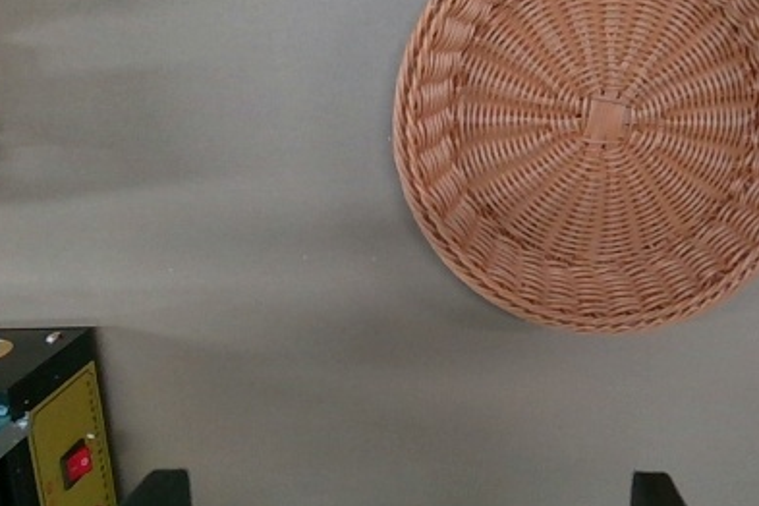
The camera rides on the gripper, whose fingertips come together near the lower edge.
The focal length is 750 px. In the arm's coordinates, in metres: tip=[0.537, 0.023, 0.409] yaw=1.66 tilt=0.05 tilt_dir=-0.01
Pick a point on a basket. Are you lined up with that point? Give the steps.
Basket: pixel (613, 109)
Going straight down, the gripper lands at: (454, 205)
Gap right in the picture ≈ 0.114 m
Gap up in the picture ≈ 0.065 m
Picture right, in the arm's axes = (cos(yaw), sin(yaw)) = (cos(1.66), sin(1.66)) = (-0.089, 0.996)
Picture up, in the arm's axes = (-sin(yaw), cos(yaw)) = (-0.996, -0.089)
Move = gap right * picture right + gap up * picture up = 0.114 * (-0.089, 0.996) + 0.065 * (-0.996, -0.089) = (-0.075, 0.108) m
Goal = tip + move = (0.537, 0.023) + (-0.075, 0.108) = (0.462, 0.131) m
Length of the move = sqrt((-0.075)^2 + 0.108^2) = 0.131 m
Lined up (within 0.02 m)? 0.131 >= 0.02, so no
